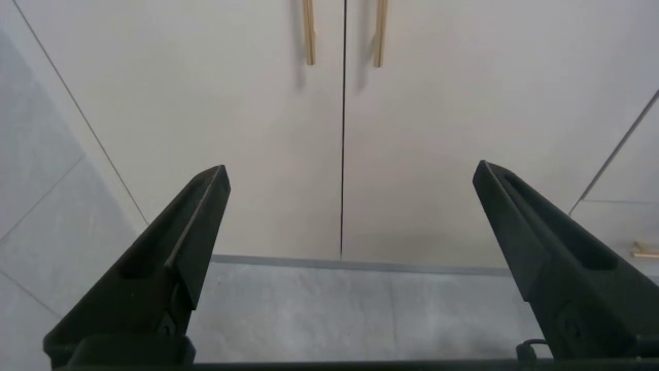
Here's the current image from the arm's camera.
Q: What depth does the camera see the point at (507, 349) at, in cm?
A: roughly 67.3 centimeters
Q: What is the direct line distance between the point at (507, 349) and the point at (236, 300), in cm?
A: roughly 57.8 centimeters
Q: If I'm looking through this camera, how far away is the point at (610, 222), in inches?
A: roughly 22.9 inches
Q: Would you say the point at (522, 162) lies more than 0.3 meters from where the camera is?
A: yes
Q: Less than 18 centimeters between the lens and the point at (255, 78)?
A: no
